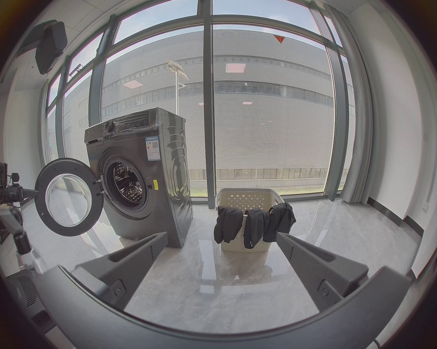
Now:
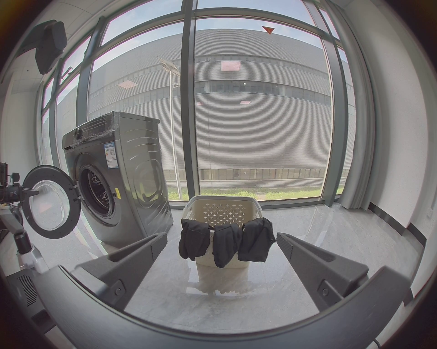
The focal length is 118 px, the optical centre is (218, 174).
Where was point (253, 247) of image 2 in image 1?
[278, 227]
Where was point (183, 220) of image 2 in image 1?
[219, 207]
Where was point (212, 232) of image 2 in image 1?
[244, 216]
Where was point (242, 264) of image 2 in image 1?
[264, 247]
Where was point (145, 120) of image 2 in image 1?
[177, 119]
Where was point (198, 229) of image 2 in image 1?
[235, 213]
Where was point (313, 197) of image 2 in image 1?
[317, 193]
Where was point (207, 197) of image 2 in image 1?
[232, 189]
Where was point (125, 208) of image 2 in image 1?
[161, 199]
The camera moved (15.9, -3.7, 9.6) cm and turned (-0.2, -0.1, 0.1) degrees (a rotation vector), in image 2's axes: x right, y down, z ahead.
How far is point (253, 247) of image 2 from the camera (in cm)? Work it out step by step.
Match in image 1: (278, 227)
Lens distortion: too large to triangulate
Depth by eye: about 42.6 cm
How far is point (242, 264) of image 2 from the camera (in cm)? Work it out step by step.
Match in image 1: (264, 247)
Lens distortion: too large to triangulate
Depth by eye: about 54.2 cm
